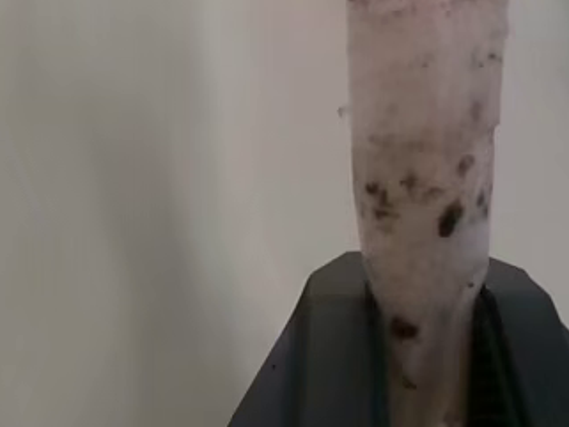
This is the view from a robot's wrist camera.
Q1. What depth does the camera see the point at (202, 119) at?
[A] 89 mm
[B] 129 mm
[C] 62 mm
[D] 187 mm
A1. [B] 129 mm

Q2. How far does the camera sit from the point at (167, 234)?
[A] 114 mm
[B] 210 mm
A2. [A] 114 mm

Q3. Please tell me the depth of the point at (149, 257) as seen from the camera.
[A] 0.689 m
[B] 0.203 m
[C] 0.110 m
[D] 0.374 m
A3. [C] 0.110 m

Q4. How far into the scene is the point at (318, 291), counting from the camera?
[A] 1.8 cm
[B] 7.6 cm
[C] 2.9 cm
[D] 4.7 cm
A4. [B] 7.6 cm

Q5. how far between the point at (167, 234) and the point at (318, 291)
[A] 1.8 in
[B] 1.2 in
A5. [A] 1.8 in

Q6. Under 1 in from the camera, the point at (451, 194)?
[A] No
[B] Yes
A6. [A] No

